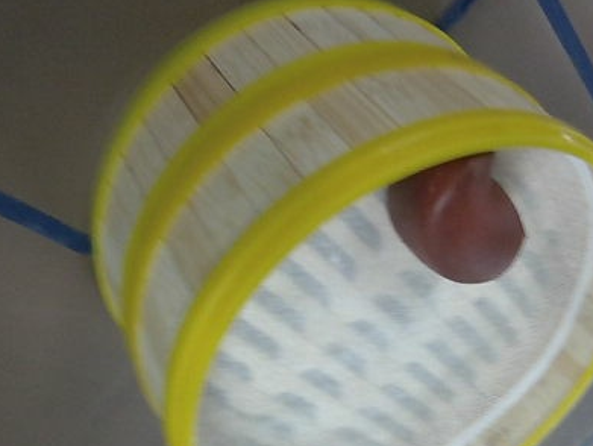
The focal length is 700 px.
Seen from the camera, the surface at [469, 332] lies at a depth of 13.5 in.
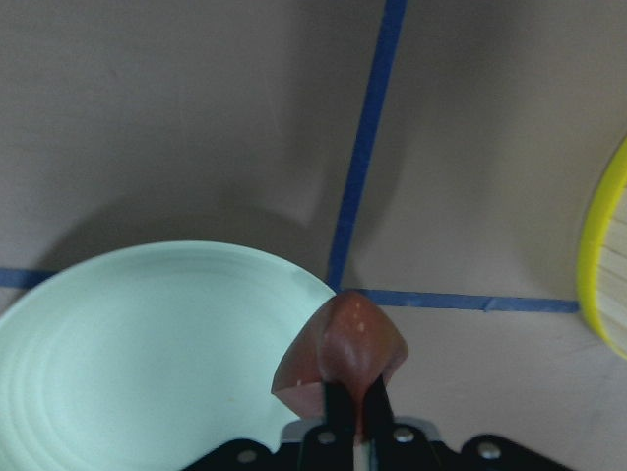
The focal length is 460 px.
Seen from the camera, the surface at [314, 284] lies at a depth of 9.6 in.
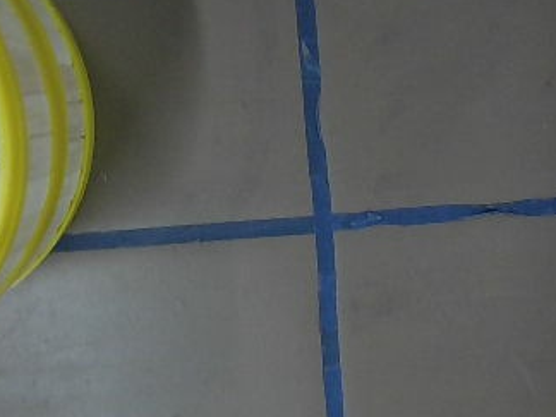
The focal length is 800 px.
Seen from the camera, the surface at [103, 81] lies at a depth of 16.9 in.
